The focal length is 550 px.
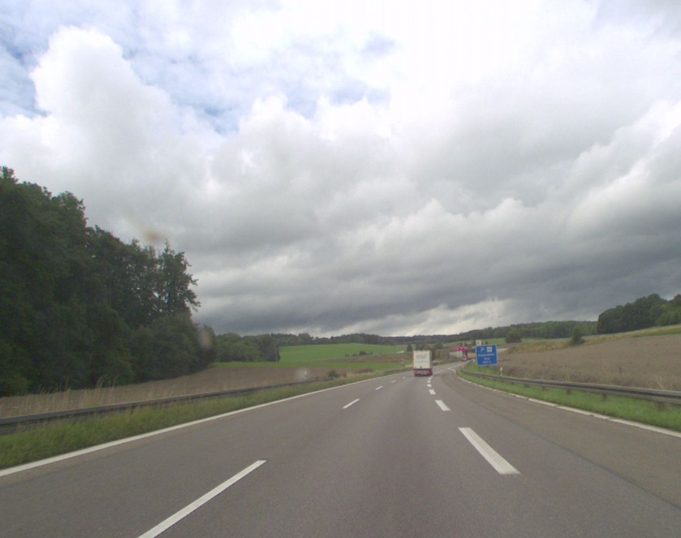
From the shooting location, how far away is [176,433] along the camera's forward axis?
1348cm

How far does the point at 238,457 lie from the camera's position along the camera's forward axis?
9.33m

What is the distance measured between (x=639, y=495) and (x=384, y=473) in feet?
11.1

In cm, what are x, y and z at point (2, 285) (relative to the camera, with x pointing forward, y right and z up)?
(7031, -3970, -257)

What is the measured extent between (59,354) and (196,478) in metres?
85.1

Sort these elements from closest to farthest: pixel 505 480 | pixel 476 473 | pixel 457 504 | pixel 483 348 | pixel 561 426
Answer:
1. pixel 457 504
2. pixel 505 480
3. pixel 476 473
4. pixel 561 426
5. pixel 483 348

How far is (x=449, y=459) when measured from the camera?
8.57m

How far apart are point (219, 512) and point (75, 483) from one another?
3.01 meters

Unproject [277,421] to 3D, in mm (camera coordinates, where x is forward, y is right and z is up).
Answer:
(16024, -1805, -4465)

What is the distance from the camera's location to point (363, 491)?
636cm

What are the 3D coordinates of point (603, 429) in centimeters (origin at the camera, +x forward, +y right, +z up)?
(1174, 613, -360)

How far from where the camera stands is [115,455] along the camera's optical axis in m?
10.1

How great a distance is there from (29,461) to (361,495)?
670 cm

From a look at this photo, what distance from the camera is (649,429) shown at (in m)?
11.5

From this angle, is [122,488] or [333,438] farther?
[333,438]

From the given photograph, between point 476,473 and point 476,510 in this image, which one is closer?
point 476,510

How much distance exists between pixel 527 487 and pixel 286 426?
29.4 feet

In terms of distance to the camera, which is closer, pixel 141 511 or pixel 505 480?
pixel 141 511

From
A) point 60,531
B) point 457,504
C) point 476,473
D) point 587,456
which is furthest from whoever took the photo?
point 587,456

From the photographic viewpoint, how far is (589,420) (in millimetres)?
13509

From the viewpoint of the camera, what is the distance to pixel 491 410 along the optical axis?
1791cm

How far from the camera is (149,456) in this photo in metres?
9.83

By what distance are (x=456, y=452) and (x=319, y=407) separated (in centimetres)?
1278
